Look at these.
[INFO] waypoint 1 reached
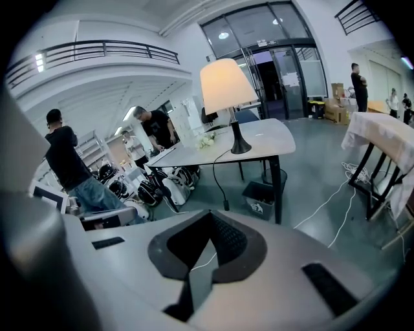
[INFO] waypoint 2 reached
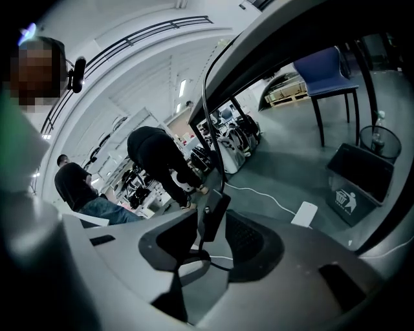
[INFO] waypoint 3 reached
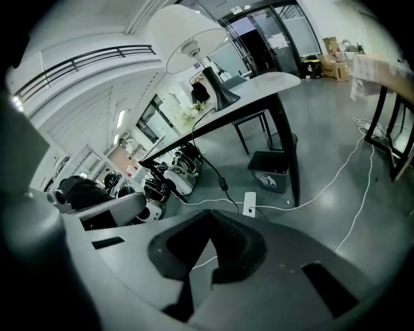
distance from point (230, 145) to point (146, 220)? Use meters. 1.65
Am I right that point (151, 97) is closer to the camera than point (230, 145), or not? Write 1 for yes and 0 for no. 0
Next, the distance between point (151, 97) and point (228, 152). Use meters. 4.65
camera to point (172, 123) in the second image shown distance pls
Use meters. 5.48
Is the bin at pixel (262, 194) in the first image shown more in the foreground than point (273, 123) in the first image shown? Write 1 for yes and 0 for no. 0
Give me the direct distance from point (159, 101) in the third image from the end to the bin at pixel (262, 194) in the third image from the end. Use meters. 5.28
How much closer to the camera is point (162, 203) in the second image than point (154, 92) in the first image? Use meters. 1.33
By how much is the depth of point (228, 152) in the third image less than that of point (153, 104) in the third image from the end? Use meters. 2.57
